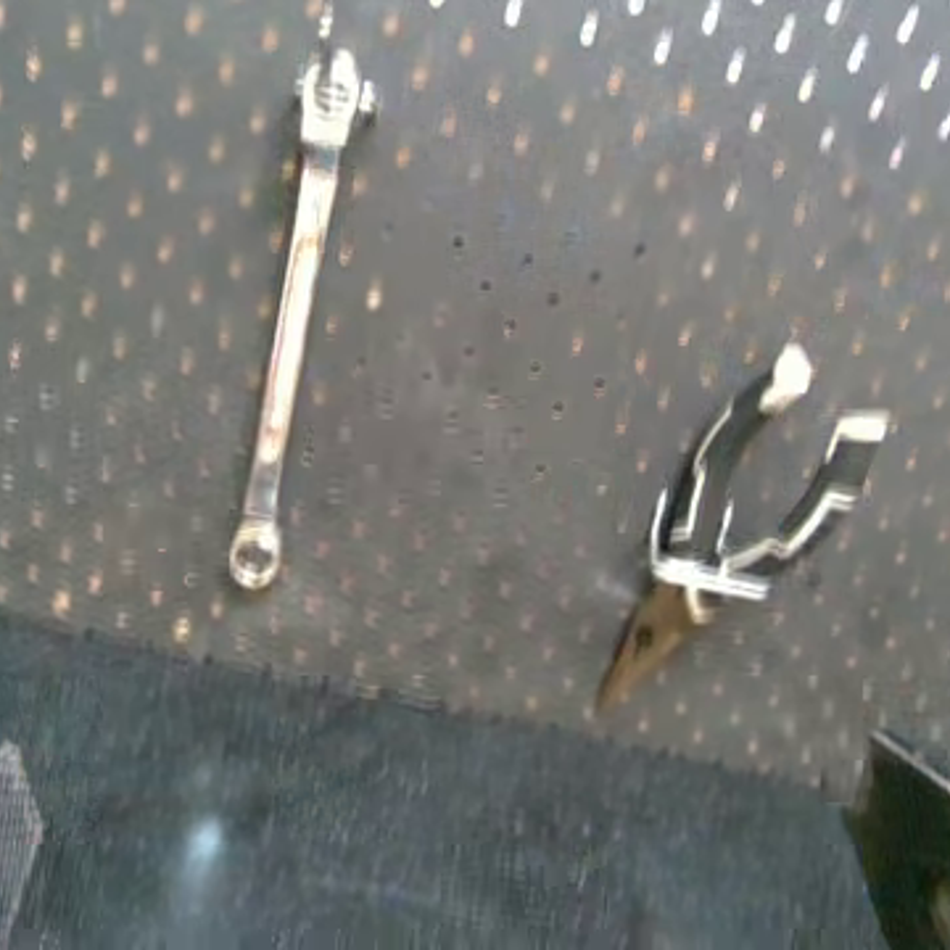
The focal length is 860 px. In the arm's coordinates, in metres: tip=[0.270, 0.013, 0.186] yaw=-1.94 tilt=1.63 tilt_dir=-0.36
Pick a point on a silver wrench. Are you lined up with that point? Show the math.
Silver wrench: at (339, 96)
Spot straight below the gripper: below the image
Gap right in the image: about -0.060 m
Gap up in the image: about 0.238 m
Image right, in the arm's axes = (cos(yaw), sin(yaw)) = (cos(-1.94), sin(-1.94)) = (-0.361, -0.933)
Image up, in the arm's axes = (-sin(yaw), cos(yaw)) = (0.933, -0.361)
Move = gap right * image right + gap up * image up = -0.060 * (-0.361, -0.933) + 0.238 * (0.933, -0.361) = (0.244, -0.030) m
Goal = tip + move = (0.270, 0.013) + (0.244, -0.030) = (0.514, -0.017) m
Distance to move = sqrt(0.244^2 + (-0.030)^2) = 0.246 m
Lined up (within 0.02 m)? 0.246 >= 0.02, so no
